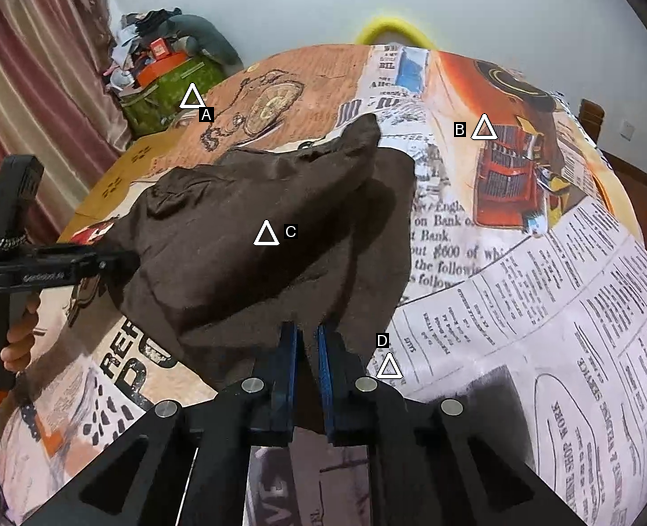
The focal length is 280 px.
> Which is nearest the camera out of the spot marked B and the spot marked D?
Looks like the spot marked D.
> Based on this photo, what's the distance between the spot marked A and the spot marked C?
Somewhere around 151.2 centimeters.
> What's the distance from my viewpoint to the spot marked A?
It's 116.7 centimeters away.
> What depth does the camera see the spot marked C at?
Around 13.5 centimeters.
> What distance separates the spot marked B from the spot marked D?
approx 33.2 centimeters
